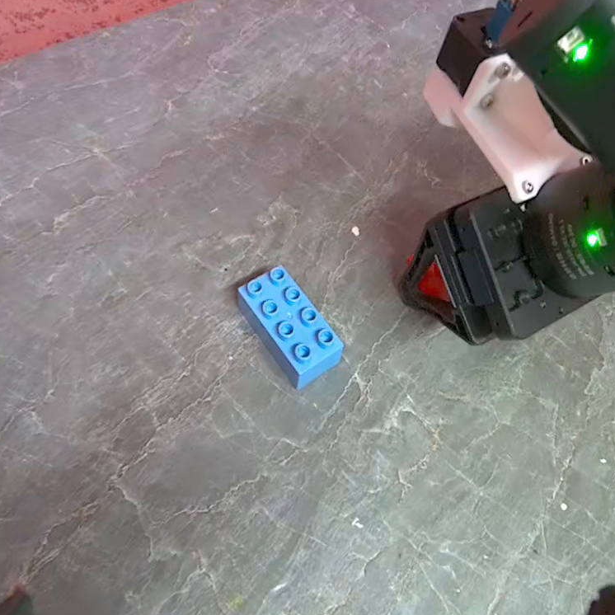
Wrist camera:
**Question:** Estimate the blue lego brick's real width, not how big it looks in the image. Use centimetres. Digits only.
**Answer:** 3.5

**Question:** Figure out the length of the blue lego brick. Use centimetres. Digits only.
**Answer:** 6.5

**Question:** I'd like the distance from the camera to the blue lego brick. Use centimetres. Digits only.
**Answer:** 32.1

